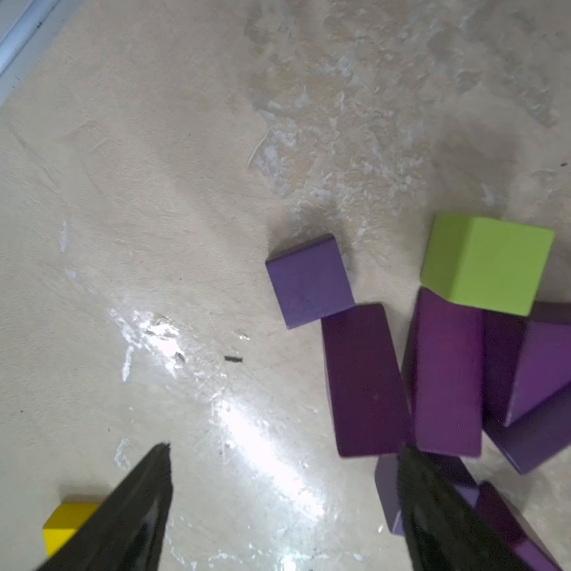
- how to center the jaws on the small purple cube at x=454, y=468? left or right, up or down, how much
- right 7.3 centimetres, down 4.3 centimetres
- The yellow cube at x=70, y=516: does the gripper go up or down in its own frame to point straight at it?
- down
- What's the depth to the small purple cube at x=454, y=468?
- about 13.8 centimetres
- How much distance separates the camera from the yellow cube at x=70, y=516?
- about 16.7 centimetres
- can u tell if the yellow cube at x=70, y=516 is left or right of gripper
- left
